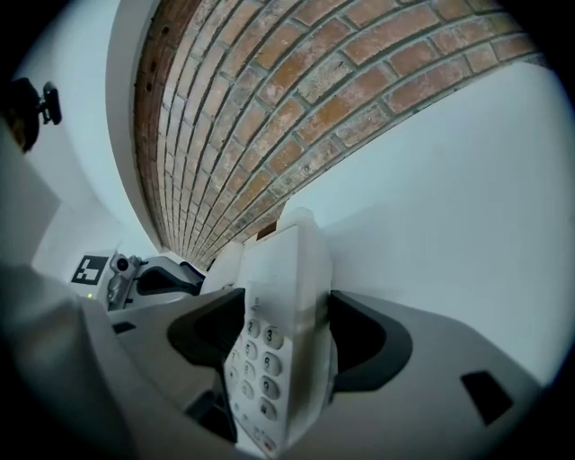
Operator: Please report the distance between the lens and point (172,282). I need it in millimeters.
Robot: ~133mm
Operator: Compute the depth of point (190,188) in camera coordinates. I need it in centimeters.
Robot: ~52.3cm
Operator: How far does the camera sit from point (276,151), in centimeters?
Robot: ~31.9cm
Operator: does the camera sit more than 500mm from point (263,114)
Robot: no
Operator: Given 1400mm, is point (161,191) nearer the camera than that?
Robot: yes
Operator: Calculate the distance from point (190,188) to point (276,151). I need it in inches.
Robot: ~17.9in
